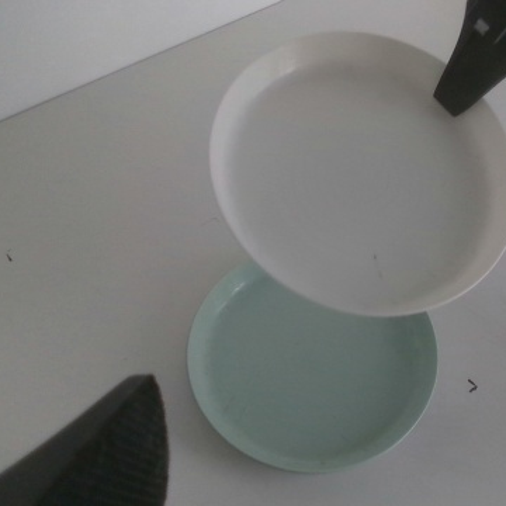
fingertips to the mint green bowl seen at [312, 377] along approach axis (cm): 33.5
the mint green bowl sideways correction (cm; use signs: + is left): 2.7
